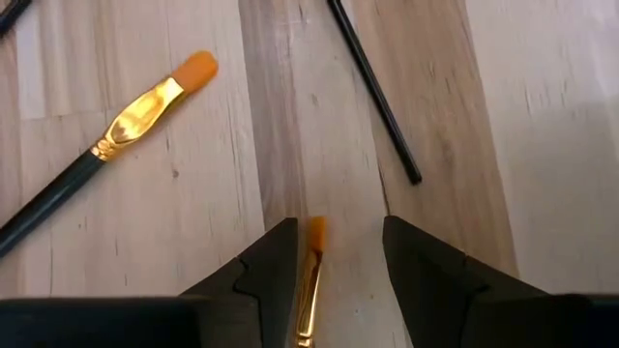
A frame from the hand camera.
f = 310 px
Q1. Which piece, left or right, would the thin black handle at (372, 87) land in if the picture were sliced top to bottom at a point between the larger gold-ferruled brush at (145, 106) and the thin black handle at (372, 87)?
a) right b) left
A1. a

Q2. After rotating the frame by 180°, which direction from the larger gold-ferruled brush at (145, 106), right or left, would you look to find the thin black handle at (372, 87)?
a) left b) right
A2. a

